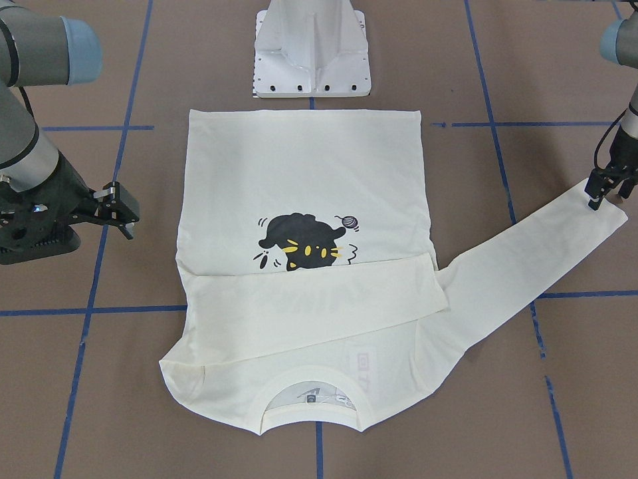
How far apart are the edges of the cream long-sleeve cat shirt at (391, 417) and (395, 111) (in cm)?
63.3
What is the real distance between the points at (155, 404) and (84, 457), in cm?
12.4
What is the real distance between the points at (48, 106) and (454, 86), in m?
0.903
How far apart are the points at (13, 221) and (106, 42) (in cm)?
70.1
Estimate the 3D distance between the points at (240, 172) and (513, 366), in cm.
64.1
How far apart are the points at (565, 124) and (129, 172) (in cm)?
94.6
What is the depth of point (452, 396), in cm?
77.9
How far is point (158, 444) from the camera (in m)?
0.728
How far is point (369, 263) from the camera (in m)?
0.864
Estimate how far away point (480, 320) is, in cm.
82.8
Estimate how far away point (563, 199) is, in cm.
95.0
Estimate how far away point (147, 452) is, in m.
0.721
